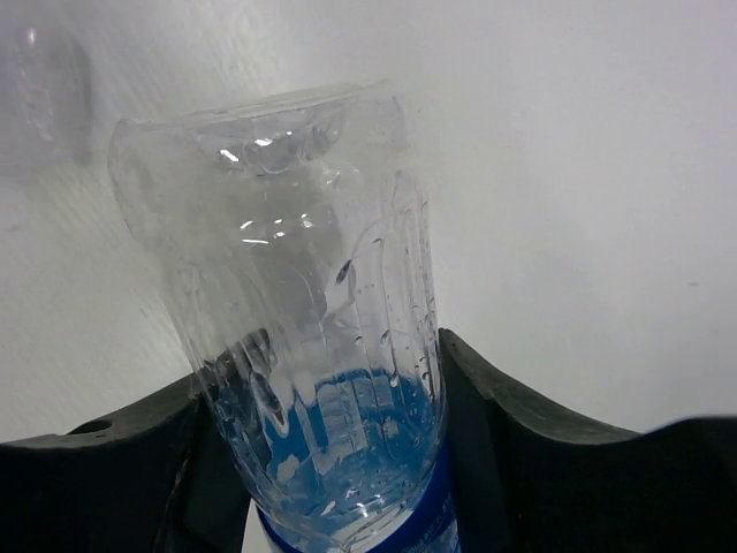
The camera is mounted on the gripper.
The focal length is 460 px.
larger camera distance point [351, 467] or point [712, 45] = point [712, 45]
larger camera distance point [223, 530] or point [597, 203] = point [597, 203]
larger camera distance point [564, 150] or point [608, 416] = point [608, 416]
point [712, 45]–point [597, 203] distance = 10.2 cm
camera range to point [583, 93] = 23.4 cm
